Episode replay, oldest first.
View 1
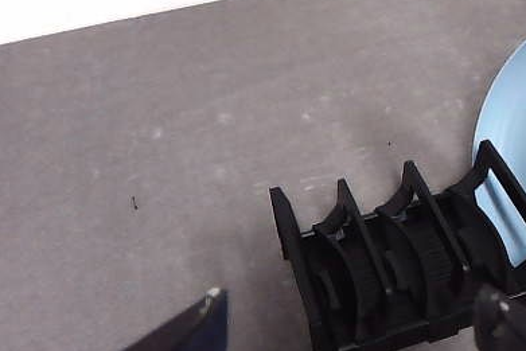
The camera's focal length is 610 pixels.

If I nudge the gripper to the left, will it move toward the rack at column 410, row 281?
Nope.
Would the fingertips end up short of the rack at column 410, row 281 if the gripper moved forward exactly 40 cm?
Nope.
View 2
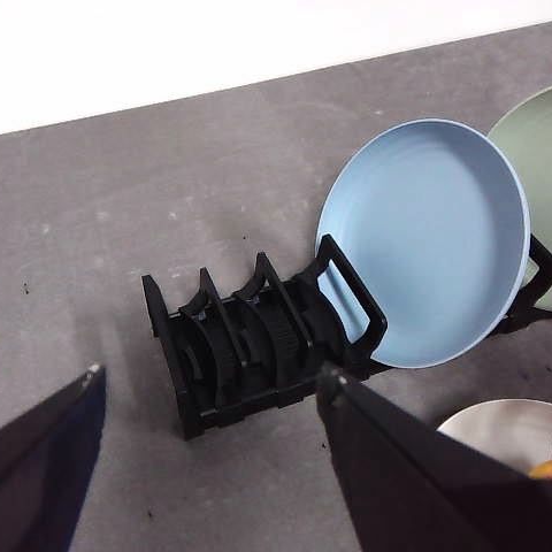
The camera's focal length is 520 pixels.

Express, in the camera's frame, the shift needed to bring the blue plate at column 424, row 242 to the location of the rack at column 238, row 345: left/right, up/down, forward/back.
16 cm left, 8 cm down, 3 cm back.
